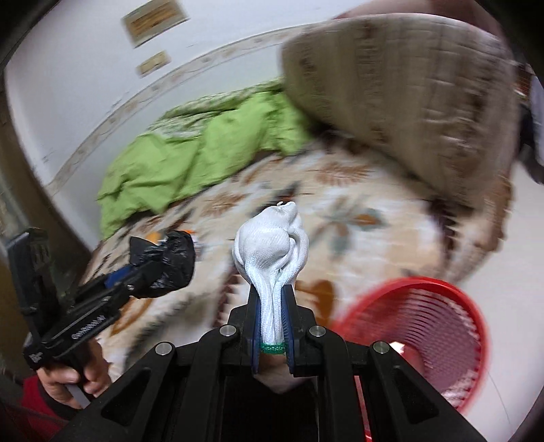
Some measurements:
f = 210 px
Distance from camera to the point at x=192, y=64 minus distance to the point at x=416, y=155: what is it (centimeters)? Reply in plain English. Roughly 44.9 cm farther from the camera.
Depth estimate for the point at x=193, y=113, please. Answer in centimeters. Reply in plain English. Its depth is about 81.0 cm.
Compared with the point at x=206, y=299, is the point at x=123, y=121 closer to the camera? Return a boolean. False
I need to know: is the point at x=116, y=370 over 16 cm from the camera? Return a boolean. True
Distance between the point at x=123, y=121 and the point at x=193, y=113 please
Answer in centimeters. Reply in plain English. ~43.8 cm
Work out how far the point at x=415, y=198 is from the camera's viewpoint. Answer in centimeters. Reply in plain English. Roughly 31.6 cm from the viewpoint.
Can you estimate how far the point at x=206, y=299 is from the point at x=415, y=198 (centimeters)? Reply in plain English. I'd say 42.3 cm.
